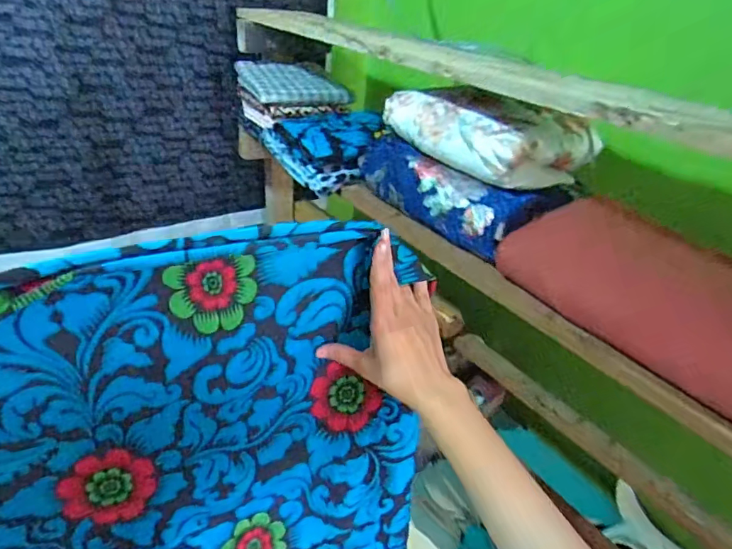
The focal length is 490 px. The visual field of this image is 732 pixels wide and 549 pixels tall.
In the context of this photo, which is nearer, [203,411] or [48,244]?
[203,411]

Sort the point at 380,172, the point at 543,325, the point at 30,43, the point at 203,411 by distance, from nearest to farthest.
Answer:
1. the point at 203,411
2. the point at 543,325
3. the point at 380,172
4. the point at 30,43

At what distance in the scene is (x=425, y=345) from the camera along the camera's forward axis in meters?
0.440

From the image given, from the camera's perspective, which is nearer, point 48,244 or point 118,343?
point 118,343

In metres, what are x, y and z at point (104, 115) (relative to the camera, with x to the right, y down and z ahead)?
(-0.498, -0.302, 0.925)

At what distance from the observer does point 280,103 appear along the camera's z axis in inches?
34.40

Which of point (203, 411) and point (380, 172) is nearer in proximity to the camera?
point (203, 411)

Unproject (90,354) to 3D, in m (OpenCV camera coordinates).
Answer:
(-0.207, 0.060, 0.365)

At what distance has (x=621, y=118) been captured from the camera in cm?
43.2

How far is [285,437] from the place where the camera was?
0.497 m

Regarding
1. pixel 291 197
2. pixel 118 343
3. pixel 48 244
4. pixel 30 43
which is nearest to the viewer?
pixel 118 343

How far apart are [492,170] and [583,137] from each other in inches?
6.77

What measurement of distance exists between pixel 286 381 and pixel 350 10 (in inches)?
35.45

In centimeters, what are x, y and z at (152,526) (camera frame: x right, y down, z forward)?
(-20.7, 24.5, 47.1)

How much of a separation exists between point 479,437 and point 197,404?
0.244 meters

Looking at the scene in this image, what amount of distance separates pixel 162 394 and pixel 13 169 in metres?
0.729

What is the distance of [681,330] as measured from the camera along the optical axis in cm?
42.1

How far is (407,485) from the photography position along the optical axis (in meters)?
0.547

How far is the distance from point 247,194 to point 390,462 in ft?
2.675

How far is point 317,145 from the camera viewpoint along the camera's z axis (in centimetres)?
76.4

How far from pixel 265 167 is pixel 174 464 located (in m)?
0.808

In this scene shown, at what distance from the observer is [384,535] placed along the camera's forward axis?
56.8cm

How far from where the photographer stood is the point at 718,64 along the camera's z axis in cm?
46.5
